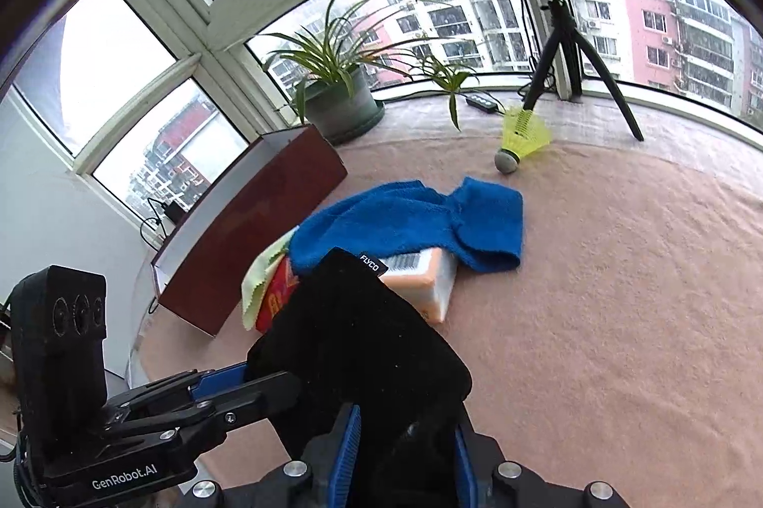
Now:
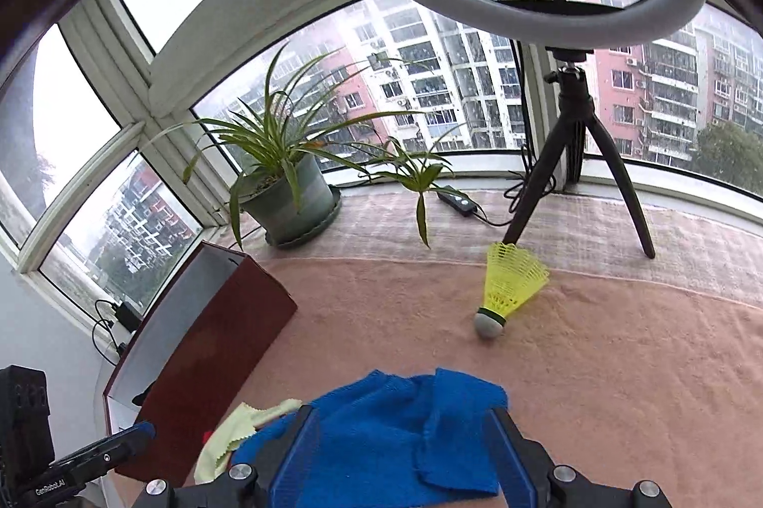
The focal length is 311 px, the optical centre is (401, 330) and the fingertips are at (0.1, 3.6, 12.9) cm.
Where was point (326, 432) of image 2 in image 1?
[368, 200]
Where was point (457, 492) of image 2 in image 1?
[485, 258]
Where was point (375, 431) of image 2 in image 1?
[412, 201]
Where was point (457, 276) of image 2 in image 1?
[481, 142]
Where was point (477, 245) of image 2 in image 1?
[498, 127]
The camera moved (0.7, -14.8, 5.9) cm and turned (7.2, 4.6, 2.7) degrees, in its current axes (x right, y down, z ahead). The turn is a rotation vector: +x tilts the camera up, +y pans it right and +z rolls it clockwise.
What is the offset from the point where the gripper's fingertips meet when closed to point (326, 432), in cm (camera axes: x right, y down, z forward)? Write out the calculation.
Same point in image 1: (368, 200)
Lens distortion: too large to triangulate
Depth by eye ≈ 19.9 cm
Right of the camera ≈ -5.1 cm
Down from the camera ≈ 6.9 cm
Offset = (right, down, depth) − fingertips = (-5.1, 6.9, 19.9) − (0.1, 3.6, 12.9) = (-5.2, 3.3, 7.0) cm
Between the fingers? no
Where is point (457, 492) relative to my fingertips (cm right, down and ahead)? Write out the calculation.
Same point in image 1: (485, 258)
Lens distortion: too large to triangulate
Depth by eye ≈ 19.7 cm
Right of the camera ≈ 4.0 cm
Down from the camera ≈ 11.5 cm
Offset = (right, down, depth) − fingertips = (4.0, 11.5, 19.7) − (0.1, 3.6, 12.9) = (3.9, 7.9, 6.8) cm
Between the fingers? no
